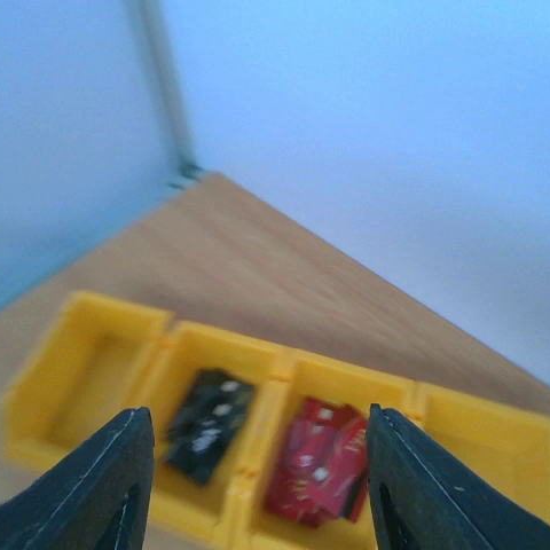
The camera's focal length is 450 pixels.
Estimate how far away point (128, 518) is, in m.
0.08
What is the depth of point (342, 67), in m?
0.43
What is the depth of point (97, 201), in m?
0.69
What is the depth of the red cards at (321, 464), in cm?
41.7
